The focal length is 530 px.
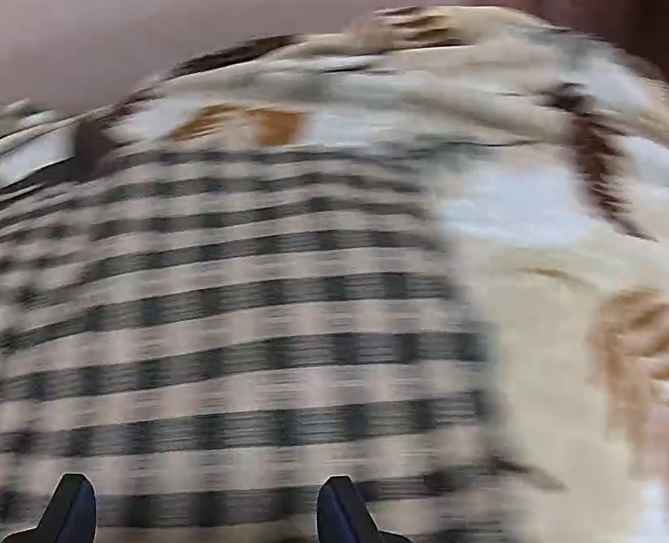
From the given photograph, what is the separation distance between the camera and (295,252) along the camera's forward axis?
0.249m

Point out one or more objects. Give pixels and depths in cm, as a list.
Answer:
- leaf-print blanket (643,291): 25.9 cm
- folded checked garment (129,343): 20.9 cm

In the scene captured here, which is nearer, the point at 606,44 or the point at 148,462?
the point at 148,462

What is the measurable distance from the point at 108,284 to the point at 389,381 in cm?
13.9

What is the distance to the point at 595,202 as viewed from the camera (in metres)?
0.321

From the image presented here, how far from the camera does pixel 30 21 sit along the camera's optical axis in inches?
19.20

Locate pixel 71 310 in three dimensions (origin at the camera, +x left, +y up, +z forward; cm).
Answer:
(12.3, -1.6, 22.5)

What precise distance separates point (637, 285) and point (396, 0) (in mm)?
417

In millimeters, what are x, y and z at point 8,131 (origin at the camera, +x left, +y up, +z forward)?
(350, 171, 491)

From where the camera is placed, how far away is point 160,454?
0.561 feet

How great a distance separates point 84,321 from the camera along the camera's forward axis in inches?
8.63

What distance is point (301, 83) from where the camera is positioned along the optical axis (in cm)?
44.6

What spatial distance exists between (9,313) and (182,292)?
0.302ft

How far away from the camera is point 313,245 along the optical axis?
0.254m

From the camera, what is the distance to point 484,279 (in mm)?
263

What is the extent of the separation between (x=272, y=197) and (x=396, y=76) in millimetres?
211

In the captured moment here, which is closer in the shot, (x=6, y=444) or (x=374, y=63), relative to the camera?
(x=6, y=444)

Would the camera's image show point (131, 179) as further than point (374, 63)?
No
